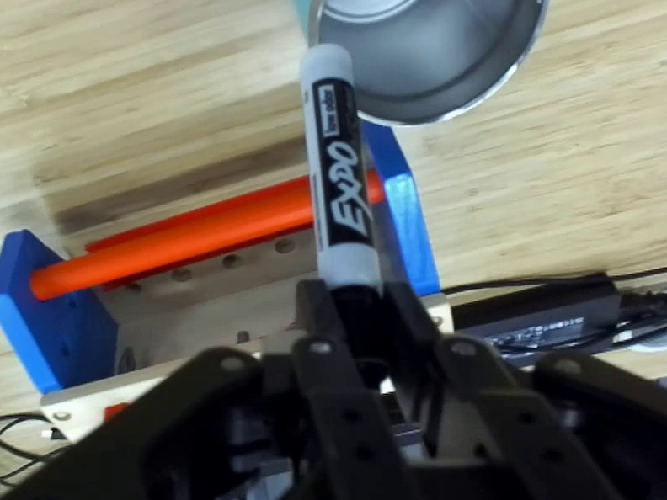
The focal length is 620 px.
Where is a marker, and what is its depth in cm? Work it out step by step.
Pixel: (347, 258)
Endpoints: (309, 171), (365, 165)
Apparent size = √((365 - 309)² + (171 - 165)²) = 56 px
Physical size ≈ 1.6 cm
Distance = focal length · physical size / apparent size = 620 · 1.6 / 56 = 17.7 cm
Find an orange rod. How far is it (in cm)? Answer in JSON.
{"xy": [269, 212], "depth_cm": 35.3}
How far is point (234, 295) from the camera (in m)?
0.463
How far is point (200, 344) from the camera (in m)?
0.430
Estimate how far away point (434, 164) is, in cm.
42.4
